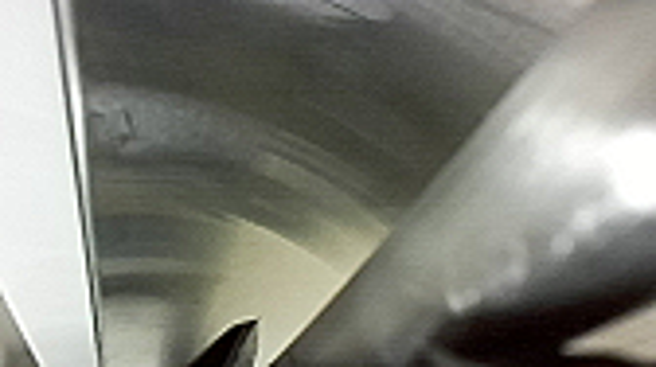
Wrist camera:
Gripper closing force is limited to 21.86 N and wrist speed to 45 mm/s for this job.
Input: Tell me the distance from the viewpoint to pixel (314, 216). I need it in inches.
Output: Approximately 8.4 inches
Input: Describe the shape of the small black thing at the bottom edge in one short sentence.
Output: It tapers to a point at the top.
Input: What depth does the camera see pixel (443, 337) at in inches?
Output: Approximately 3.3 inches
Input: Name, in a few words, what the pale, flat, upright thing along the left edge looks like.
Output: a smooth white panel or strip
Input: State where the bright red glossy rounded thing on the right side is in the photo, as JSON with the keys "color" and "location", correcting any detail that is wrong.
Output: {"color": "silver-grey, not red", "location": "right side, slanting down toward the bottom centre"}
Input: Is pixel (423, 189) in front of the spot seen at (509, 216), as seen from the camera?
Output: No
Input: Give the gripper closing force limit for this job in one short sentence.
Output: The gripper closing force limit is 21.86 N.
